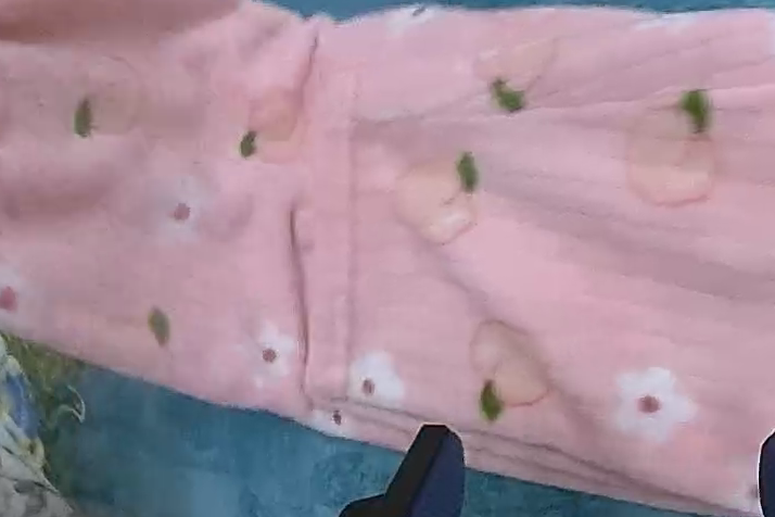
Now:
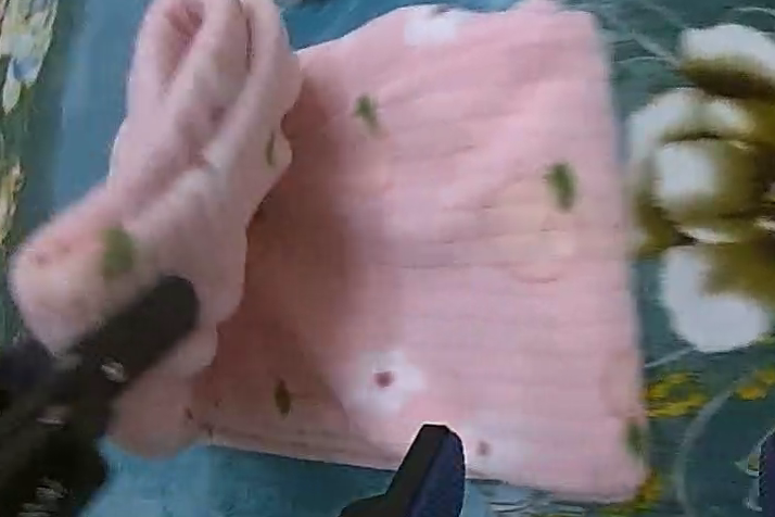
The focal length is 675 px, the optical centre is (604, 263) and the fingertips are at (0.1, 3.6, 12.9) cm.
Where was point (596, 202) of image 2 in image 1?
out of view
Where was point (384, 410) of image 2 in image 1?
[647, 439]
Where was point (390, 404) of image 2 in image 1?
[654, 433]
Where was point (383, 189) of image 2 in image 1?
[696, 199]
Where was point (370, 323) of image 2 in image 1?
[641, 341]
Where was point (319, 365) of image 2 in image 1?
[555, 374]
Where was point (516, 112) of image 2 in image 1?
out of view
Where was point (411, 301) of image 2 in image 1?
[704, 329]
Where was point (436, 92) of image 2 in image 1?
out of view
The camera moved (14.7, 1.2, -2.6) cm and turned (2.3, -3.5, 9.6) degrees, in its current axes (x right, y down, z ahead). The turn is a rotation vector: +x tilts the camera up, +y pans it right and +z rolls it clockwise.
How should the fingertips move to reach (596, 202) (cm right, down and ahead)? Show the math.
Same point in image 1: out of view, so can't triangulate
Estimated depth: about 26.1 cm
Right of the camera = (x - centre x) * depth / focal length = (596 - 604) * 26.1 / 675 = -0.3 cm
Down from the camera = (y - centre y) * depth / focal length = (202 - 263) * 26.1 / 675 = -2.4 cm
From the fingertips = (right, down, depth) - fingertips = (-0.3, -2.4, 26.1) - (0.1, 3.6, 12.9) = (-0.4, -6.0, 13.2) cm
Is that point where the fingertips would close? no
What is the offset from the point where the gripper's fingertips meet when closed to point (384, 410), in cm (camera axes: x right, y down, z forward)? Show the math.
Same point in image 1: (647, 439)
Lens distortion: small
Corrected for the turn = (647, 439) rotated by (-2.3, 3.5, -9.6) degrees = (721, 456)
Parallax in x = 721 - 384 = 337 px
Pixels from centre = 721 - 604 = 117 px
Depth = (focal length * move right - pixels from centre * move ahead) / parallax = (675 * 14.7 - 117 * (-2.6)) / 337 = (9922.5 - (-304.2)) / 337 = 10226.7 / 337 = 30.3 cm
Right of the camera: about -10.4 cm
Down from the camera: about 7.0 cm
From the fingertips = (right, down, depth) - fingertips = (-10.4, 7.0, 30.3) - (0.1, 3.6, 12.9) = (-10.5, 3.4, 17.4) cm
Is that point where the fingertips would close? no
